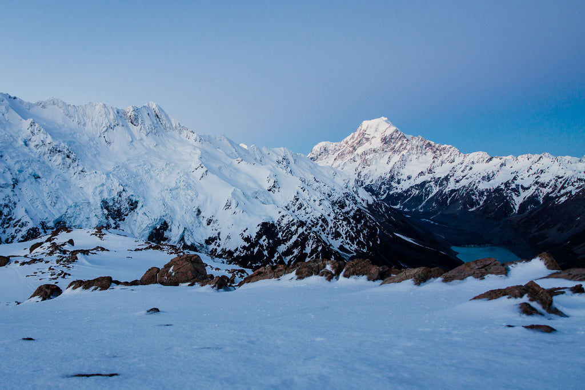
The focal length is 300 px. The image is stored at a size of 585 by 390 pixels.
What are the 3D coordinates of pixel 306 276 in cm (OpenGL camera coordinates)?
(124, -718, -2681)

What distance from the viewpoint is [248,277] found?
30016 millimetres

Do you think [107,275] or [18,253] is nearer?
[107,275]

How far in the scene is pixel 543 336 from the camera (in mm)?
9508

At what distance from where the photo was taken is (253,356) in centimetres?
879

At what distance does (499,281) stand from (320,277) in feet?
41.8

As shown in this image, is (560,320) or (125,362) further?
(560,320)

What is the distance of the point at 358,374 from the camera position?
7316 millimetres

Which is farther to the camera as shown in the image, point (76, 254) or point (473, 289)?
point (76, 254)

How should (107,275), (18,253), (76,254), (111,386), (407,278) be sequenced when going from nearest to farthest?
(111,386), (407,278), (107,275), (76,254), (18,253)

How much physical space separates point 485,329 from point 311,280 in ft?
53.9

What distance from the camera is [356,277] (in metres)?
24.9

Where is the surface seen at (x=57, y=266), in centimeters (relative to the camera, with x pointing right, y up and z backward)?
(-2792, -848, -3600)

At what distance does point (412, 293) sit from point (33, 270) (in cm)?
4151

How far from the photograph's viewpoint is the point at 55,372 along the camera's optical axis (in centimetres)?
746

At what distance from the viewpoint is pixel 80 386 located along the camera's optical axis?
6613mm

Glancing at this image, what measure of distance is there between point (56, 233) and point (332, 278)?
6659 cm

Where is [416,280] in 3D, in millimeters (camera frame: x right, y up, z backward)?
(8460, -5822, -20734)

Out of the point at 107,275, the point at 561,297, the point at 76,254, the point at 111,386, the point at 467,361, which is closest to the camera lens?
the point at 111,386

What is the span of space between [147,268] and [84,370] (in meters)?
36.9

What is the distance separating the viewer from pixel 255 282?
2852 centimetres

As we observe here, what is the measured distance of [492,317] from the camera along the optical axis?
11.7 meters

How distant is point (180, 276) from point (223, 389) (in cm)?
2576
